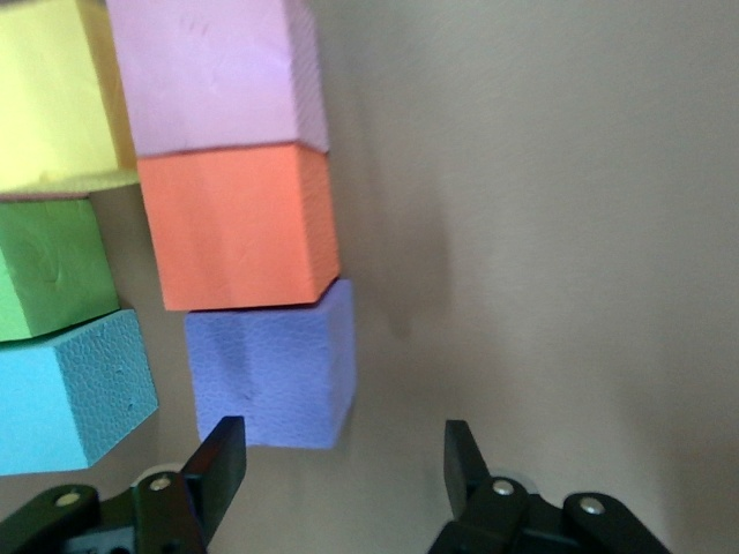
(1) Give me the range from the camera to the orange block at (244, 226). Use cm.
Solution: It's 16.6 cm away.
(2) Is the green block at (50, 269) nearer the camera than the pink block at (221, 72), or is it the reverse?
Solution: It looks like the pink block is nearer.
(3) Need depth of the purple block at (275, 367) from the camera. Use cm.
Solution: 17.3 cm from the camera.
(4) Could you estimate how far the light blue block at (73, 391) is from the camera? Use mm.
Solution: Looks like 194 mm.
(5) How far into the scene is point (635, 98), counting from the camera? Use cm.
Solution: I'd estimate 19.6 cm.
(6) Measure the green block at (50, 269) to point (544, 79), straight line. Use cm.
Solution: I'd say 23.8 cm.
